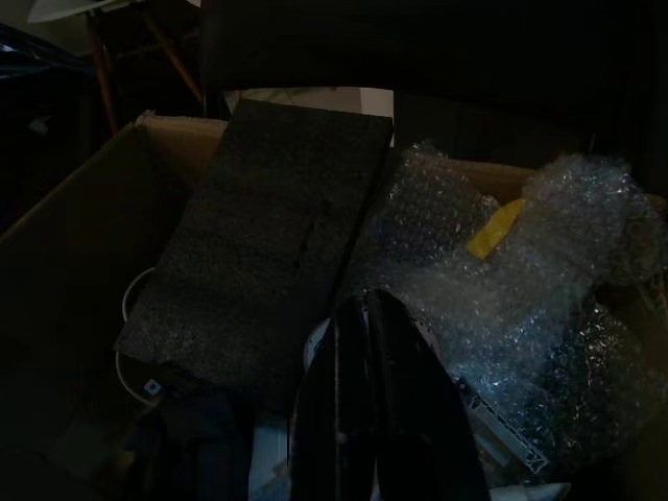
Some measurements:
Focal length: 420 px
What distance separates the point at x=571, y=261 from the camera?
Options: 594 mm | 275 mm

275 mm

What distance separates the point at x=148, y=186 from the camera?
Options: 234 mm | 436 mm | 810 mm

436 mm

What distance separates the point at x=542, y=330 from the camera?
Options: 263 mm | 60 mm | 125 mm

263 mm

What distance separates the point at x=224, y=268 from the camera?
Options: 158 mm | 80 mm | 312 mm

312 mm

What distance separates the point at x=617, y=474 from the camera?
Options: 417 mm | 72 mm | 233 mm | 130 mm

233 mm

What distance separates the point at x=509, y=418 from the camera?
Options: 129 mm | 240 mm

240 mm

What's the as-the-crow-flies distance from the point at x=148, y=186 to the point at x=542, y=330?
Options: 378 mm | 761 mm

378 mm

